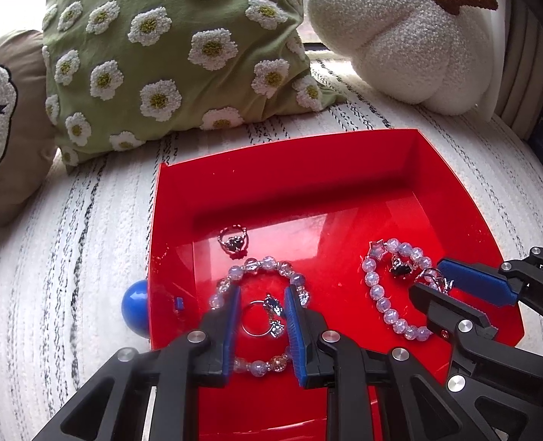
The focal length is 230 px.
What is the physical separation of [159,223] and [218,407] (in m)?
0.117

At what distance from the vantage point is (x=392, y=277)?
0.482ft

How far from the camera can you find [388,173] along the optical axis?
0.188m

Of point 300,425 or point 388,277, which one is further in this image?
point 388,277

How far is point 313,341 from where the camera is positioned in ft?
0.257

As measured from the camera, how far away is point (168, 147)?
0.245m

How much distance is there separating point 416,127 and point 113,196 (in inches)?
14.84

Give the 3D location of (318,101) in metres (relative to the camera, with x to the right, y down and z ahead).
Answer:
(0.057, -0.143, 0.252)

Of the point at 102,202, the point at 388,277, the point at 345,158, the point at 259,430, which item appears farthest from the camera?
the point at 102,202

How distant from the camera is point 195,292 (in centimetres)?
14.9

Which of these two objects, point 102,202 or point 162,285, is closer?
point 162,285

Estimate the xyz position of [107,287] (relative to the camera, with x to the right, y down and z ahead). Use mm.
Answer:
(-136, 54, 155)

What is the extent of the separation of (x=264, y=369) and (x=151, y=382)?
0.076m

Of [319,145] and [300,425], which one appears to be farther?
[319,145]

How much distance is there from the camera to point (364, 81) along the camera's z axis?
1.050ft

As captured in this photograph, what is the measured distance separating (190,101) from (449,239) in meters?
0.266

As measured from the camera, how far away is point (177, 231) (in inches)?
5.64

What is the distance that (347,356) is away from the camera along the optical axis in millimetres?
67

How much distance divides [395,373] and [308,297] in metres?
0.085

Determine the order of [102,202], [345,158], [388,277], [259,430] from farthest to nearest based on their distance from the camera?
[102,202], [345,158], [388,277], [259,430]

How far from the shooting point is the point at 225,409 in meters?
0.105

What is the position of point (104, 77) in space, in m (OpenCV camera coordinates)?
(-0.173, -0.156, 0.165)

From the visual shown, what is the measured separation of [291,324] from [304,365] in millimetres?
24
